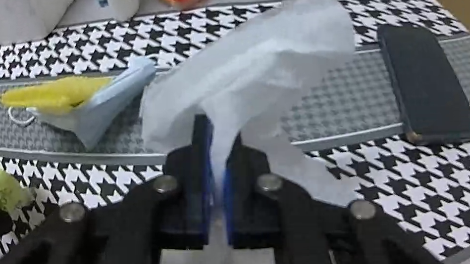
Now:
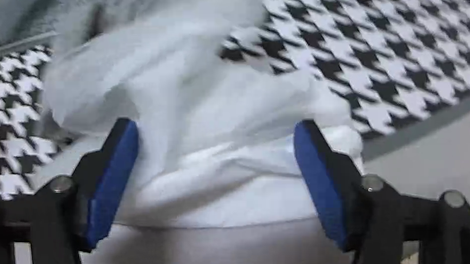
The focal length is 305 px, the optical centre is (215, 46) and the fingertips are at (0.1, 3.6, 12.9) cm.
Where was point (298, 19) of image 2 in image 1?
[360, 175]
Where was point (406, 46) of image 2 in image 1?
[439, 200]
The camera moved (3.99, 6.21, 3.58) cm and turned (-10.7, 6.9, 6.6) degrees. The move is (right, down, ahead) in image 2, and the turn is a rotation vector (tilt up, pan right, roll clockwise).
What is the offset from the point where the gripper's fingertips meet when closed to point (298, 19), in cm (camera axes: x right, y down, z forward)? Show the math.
In image 1: (360, 175)
Lens distortion: too large to triangulate
Depth by eye: about 17.9 cm
Right of the camera = (x - centre x) * depth / focal length = (298 - 215) * 17.9 / 305 = 4.9 cm
Down from the camera = (y - centre y) * depth / focal length = (19 - 46) * 17.9 / 305 = -1.6 cm
Offset = (right, down, depth) - fingertips = (4.9, -1.6, 17.9) - (0.1, 3.6, 12.9) = (4.8, -5.2, 5.0) cm
Would the fingertips close on that exact spot? no
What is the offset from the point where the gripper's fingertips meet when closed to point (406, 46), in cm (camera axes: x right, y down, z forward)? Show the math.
In image 1: (439, 200)
Lens distortion: too large to triangulate
Depth by eye: about 15.4 cm
Right of the camera: about 11.3 cm
Down from the camera: about 0.0 cm
Offset = (right, down, depth) - fingertips = (11.3, 0.0, 15.4) - (0.1, 3.6, 12.9) = (11.2, -3.6, 2.5) cm
Would the fingertips close on that exact spot? no
